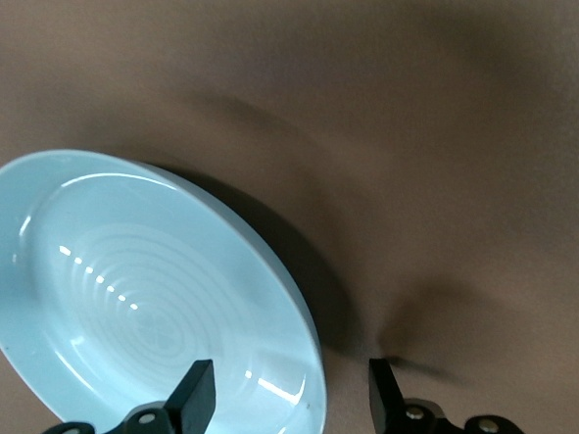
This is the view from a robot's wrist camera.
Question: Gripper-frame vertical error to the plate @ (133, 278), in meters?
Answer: 0.038 up

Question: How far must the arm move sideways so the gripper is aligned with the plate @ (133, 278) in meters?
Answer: 0.074 left

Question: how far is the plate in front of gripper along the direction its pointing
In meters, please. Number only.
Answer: 0.018

